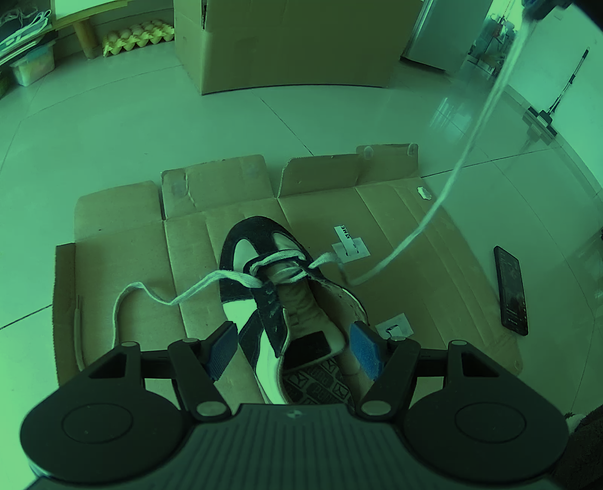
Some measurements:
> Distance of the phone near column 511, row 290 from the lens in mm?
374 mm
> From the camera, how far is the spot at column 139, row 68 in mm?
556 mm
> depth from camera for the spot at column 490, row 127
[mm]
851 mm
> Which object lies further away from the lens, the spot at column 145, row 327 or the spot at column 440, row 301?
the spot at column 440, row 301
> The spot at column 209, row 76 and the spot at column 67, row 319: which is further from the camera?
the spot at column 209, row 76
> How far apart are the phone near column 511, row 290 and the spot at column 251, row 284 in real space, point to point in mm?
436 mm
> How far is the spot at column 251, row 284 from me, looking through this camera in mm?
229 mm
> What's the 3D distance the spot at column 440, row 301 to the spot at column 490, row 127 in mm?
1003 mm
